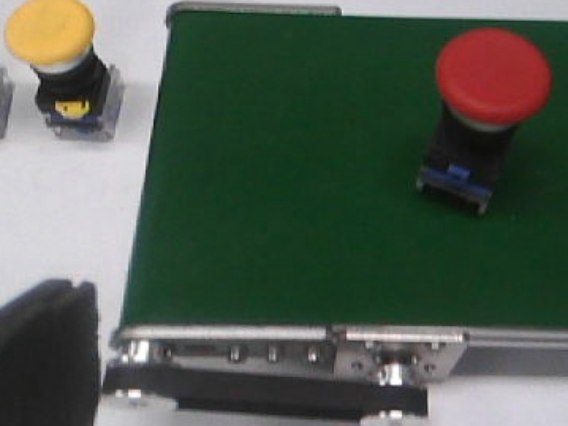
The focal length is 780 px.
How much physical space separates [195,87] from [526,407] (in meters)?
0.202

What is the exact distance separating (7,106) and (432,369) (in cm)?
25.2

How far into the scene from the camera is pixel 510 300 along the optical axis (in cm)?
29.3

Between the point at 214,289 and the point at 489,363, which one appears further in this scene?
the point at 489,363

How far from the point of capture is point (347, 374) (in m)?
0.316

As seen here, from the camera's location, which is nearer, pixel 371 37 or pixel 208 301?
pixel 208 301

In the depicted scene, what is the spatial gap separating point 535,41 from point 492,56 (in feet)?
0.340

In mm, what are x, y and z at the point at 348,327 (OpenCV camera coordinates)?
(24, 42, 293)

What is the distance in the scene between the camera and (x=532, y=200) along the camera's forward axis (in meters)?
0.310

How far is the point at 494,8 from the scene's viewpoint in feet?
1.435

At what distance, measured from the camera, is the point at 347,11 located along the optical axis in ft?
1.445

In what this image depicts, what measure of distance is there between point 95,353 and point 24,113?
33.4 centimetres

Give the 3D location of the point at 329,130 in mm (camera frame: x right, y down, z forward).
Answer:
(19, -35, 328)

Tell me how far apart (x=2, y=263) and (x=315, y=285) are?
0.166 meters

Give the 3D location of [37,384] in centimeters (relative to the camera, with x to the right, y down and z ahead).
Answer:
(-2.8, 1.9, 9.6)

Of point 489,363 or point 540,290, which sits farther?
point 489,363

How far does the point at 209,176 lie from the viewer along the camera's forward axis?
32.2 cm

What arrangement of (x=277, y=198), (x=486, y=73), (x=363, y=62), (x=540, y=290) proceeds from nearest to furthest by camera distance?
(x=486, y=73) < (x=540, y=290) < (x=277, y=198) < (x=363, y=62)

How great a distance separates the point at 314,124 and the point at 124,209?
0.381 ft

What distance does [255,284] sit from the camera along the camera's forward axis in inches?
11.85

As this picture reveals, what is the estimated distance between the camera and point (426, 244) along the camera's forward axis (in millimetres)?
304

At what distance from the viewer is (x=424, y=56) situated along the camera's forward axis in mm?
342

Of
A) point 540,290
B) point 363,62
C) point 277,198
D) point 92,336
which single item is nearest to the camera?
point 92,336
